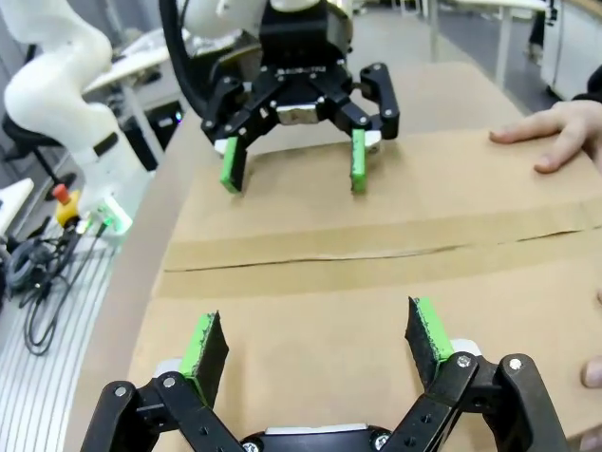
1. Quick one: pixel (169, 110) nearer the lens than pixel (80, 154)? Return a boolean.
False
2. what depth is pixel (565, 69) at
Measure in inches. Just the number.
65.7
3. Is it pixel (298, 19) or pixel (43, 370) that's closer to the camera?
pixel (298, 19)
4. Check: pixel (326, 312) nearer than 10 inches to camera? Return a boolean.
True
